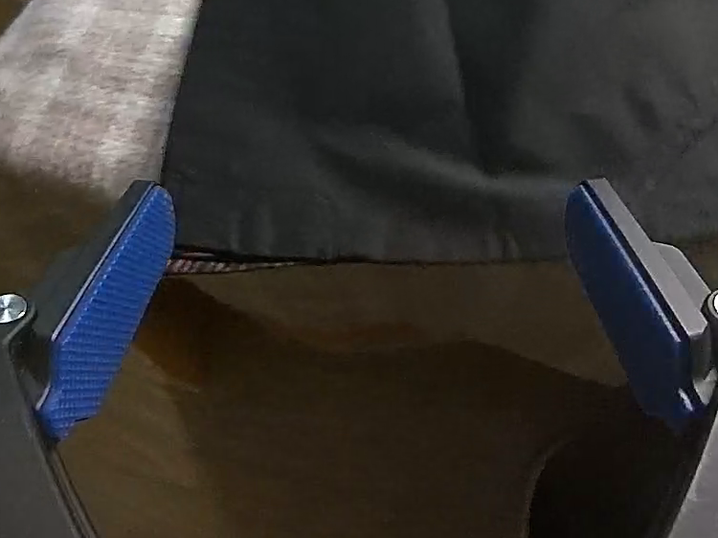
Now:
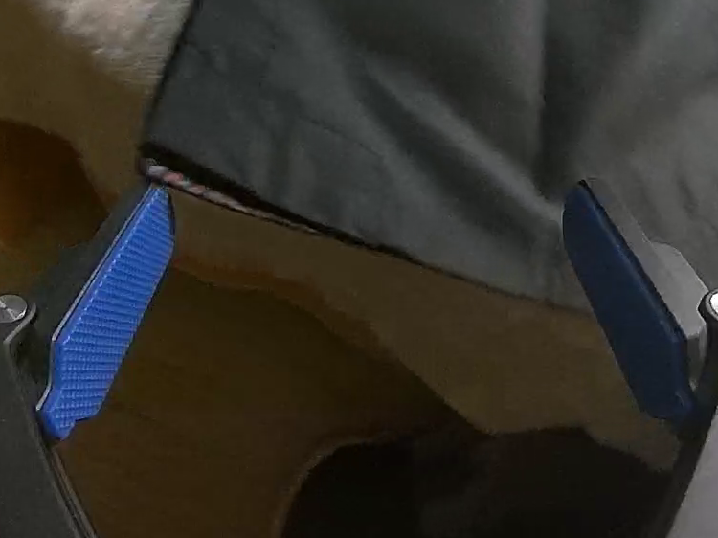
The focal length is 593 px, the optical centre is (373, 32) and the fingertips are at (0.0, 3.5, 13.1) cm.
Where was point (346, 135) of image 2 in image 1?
[302, 190]
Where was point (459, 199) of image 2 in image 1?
[407, 203]
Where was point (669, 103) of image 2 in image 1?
[599, 36]
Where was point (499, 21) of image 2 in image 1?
[413, 47]
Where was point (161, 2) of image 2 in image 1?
[157, 153]
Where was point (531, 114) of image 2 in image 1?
[460, 108]
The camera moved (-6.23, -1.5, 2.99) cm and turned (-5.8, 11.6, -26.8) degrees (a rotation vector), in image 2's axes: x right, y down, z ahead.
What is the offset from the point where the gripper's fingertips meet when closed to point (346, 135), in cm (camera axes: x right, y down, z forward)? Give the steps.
In image 1: (302, 190)
Lens distortion: small
With the camera's turn undone = (302, 190) rotated by (5.8, -11.6, 26.8) degrees = (129, 57)
Shift in x = 129 - 346 = -217 px
Pixels from centre = 129 - 373 = -244 px
Depth = (focal length * move right - pixels from centre * move ahead) / shift = (593 * (-6.23) - (-244) * 2.99) / (-217) = (-3694.39 - (-729.56)) / (-217) = -2964.83 / (-217) = 13.7 cm
Right of the camera = (x - centre x) * depth / focal length = (346 - 373) * 13.7 / 593 = -0.6 cm
Down from the camera = (y - centre y) * depth / focal length = (135 - 32) * 13.7 / 593 = 2.4 cm
Offset = (right, down, depth) - fingertips = (-0.6, 2.4, 13.7) - (0.0, 3.5, 13.1) = (-0.6, -1.1, 0.6) cm
If I closed now, would that point be between the fingertips? maybe
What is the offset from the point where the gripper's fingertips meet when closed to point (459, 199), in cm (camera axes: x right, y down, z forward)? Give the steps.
In image 1: (407, 203)
Lens distortion: small
With the camera's turn undone = (407, 203) rotated by (5.8, -11.6, 26.8) degrees = (224, 114)
Shift in x = 224 - 459 = -235 px
Pixels from centre = 224 - 373 = -149 px
Depth = (focal length * move right - pixels from centre * move ahead) / shift = (593 * (-6.23) - (-149) * 2.99) / (-235) = (-3694.39 - (-445.51)) / (-235) = -3248.88 / (-235) = 13.8 cm
Right of the camera ≈ 2.1 cm
Down from the camera ≈ 4.0 cm
Offset = (right, down, depth) - fingertips = (2.1, 4.0, 13.8) - (0.0, 3.5, 13.1) = (2.1, 0.5, 0.7) cm
If I closed now, would that point be between the fingertips? maybe
